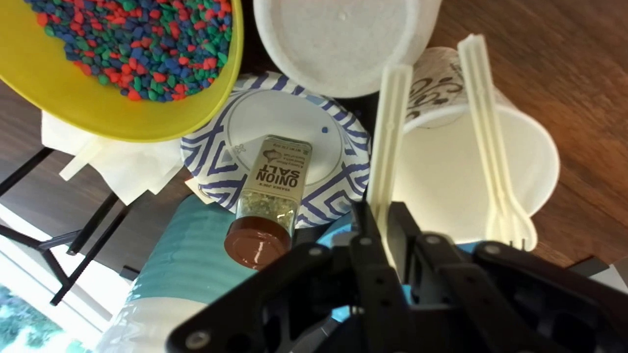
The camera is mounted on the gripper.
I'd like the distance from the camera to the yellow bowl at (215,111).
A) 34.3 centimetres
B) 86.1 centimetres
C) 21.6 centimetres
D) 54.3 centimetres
C)
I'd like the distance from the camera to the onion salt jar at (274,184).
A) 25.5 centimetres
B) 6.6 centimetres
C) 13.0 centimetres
A)
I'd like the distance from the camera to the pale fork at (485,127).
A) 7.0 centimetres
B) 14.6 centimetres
B)
